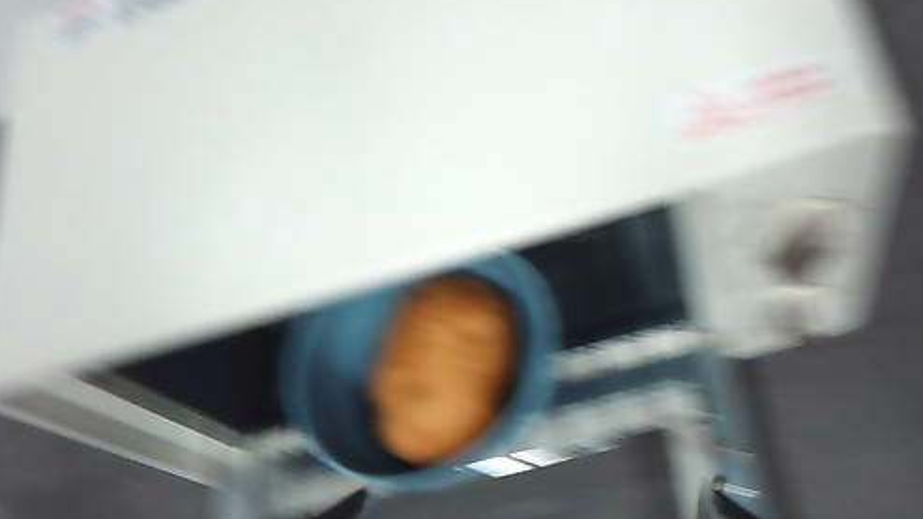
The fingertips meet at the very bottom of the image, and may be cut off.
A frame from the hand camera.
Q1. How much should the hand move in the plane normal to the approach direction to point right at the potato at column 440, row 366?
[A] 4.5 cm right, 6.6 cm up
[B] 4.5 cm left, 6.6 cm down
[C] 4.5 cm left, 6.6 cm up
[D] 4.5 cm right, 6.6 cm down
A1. [B]

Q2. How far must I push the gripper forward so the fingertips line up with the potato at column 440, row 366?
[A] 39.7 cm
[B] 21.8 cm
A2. [B]

